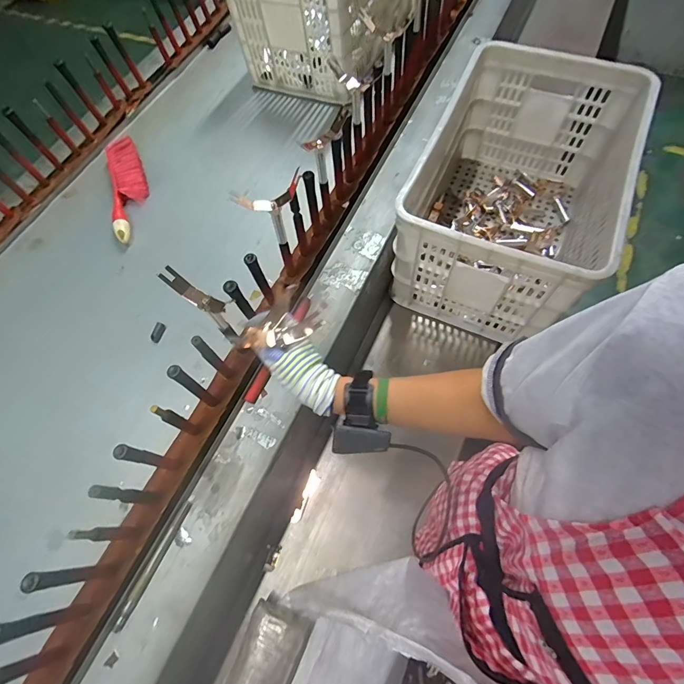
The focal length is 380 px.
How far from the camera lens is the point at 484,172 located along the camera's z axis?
1.022 m

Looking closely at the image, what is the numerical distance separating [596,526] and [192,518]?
0.527 meters

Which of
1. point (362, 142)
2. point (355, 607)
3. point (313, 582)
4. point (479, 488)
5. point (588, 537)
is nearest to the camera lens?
point (588, 537)

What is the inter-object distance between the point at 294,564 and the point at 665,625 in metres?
0.600

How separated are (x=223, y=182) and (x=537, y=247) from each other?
0.721 metres

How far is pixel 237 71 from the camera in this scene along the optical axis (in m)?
1.030

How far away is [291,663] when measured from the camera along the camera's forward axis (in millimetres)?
589

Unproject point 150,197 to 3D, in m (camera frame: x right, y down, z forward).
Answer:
(-0.428, -0.324, 0.854)

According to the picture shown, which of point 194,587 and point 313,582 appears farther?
point 313,582

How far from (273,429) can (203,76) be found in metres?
1.007

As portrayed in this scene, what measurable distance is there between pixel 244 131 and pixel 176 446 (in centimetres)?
77.0

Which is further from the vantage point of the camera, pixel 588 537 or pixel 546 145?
pixel 546 145

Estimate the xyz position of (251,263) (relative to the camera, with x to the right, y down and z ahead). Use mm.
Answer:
(-134, -116, 567)

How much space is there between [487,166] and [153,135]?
0.866 metres

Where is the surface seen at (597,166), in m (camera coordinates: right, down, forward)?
(0.598, -0.412, 0.893)

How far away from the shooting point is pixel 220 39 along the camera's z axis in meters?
1.111

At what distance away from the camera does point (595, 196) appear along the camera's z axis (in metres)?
0.853

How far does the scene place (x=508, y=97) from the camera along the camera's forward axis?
894 millimetres

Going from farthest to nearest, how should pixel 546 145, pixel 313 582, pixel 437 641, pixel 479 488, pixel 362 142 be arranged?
pixel 546 145
pixel 362 142
pixel 313 582
pixel 437 641
pixel 479 488

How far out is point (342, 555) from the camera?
0.694 meters

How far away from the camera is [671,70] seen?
1.990 metres

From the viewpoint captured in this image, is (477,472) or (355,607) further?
(355,607)

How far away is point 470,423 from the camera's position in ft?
1.375
